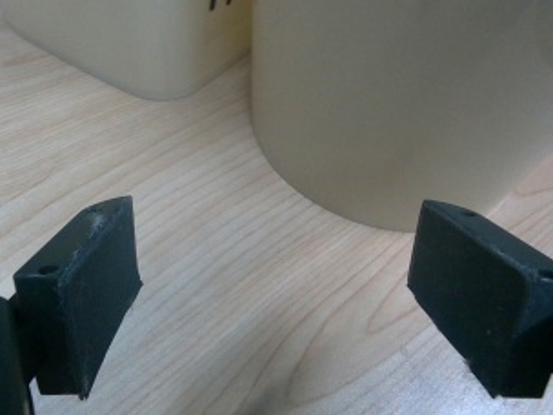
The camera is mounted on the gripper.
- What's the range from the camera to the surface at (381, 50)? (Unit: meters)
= 0.118
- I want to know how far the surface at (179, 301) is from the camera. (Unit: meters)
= 0.141
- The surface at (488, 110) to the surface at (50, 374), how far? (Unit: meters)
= 0.130
